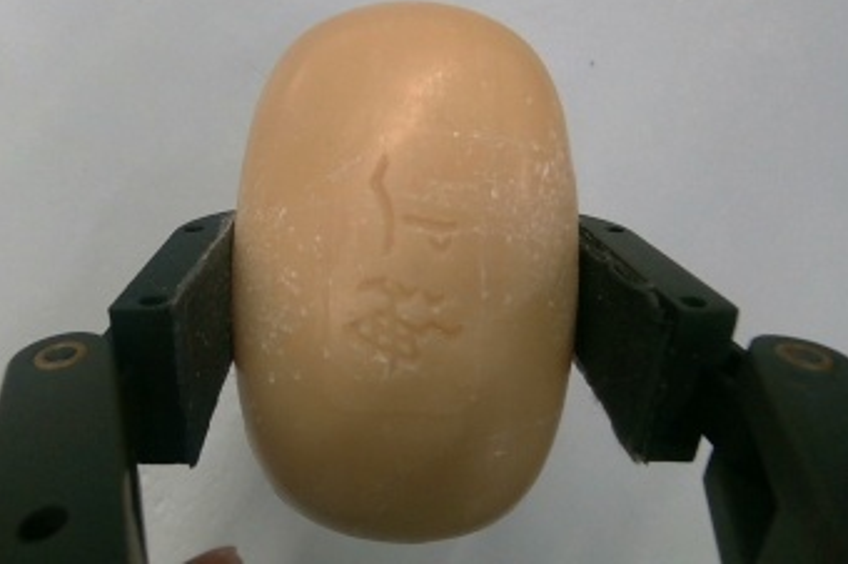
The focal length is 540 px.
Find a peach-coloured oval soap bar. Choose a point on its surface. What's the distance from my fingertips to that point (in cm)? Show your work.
Where the fingertips would meet: pixel (388, 241), depth ≈ 10.8 cm
Peach-coloured oval soap bar: pixel (405, 258), depth ≈ 7.3 cm
Forward = object depth - fingertip depth = 7.3 - 10.8 = -3.5 cm
Right of the fingertips ≈ 0.1 cm
Down from the fingertips ≈ 0.4 cm
Total distance = sqrt(forward^2 + right^2 + down^2) = sqrt((-3.5)^2 + 0.1^2 + 0.4^2) = 3.5 cm
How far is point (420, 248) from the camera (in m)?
0.073
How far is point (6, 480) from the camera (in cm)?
5.1
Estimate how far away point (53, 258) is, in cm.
16.5
